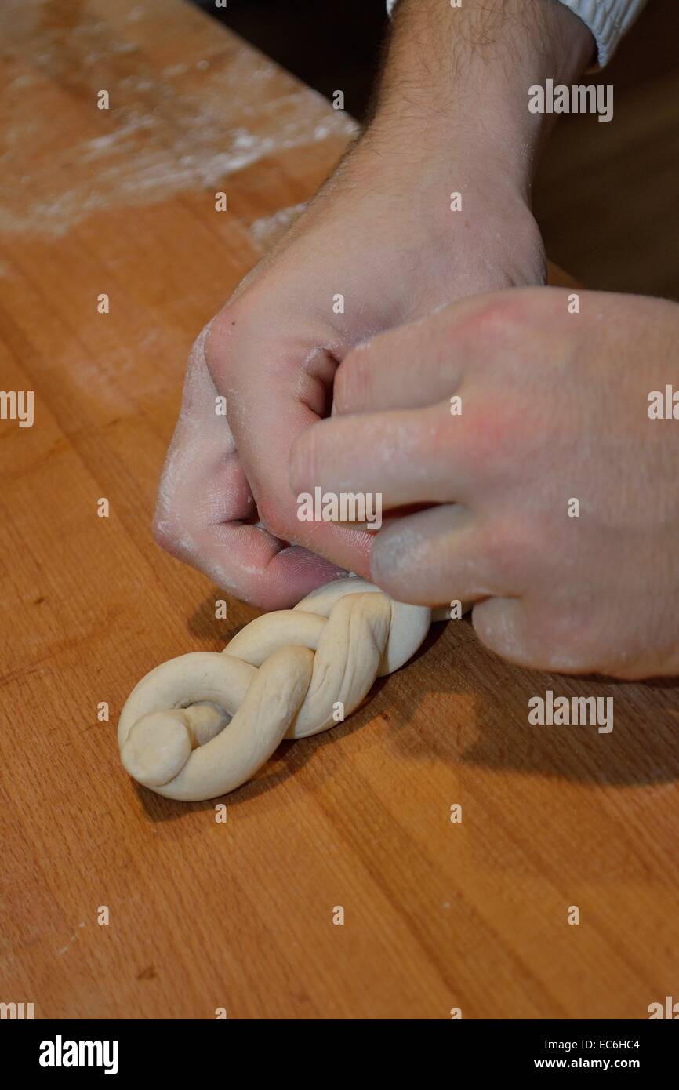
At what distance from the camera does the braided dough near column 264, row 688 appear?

About 47.1 centimeters.

